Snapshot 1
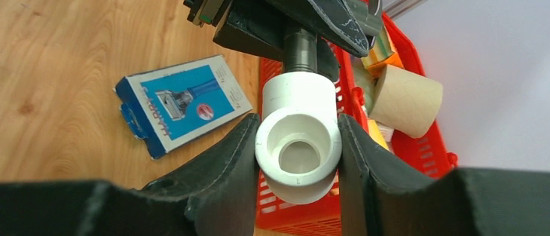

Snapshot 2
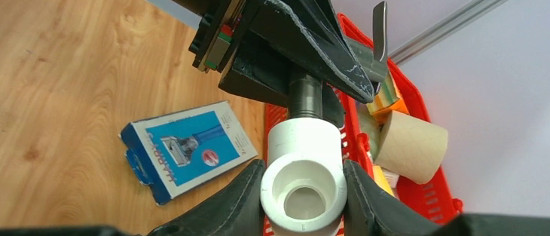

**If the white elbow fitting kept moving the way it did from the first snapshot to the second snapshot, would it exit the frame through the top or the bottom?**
The bottom.

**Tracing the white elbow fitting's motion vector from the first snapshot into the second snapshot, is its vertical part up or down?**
Down.

